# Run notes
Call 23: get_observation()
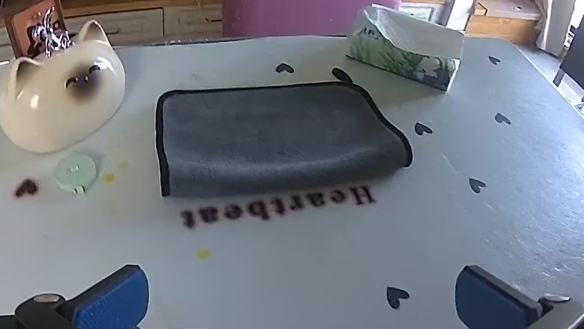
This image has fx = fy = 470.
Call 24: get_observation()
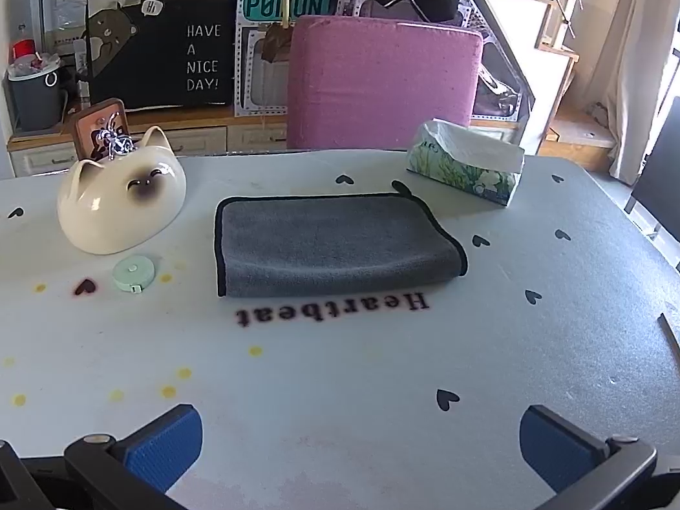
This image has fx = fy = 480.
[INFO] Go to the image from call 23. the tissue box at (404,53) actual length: 177 millimeters
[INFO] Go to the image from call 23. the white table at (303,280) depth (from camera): 443 millimeters
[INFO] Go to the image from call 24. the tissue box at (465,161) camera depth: 695 millimeters
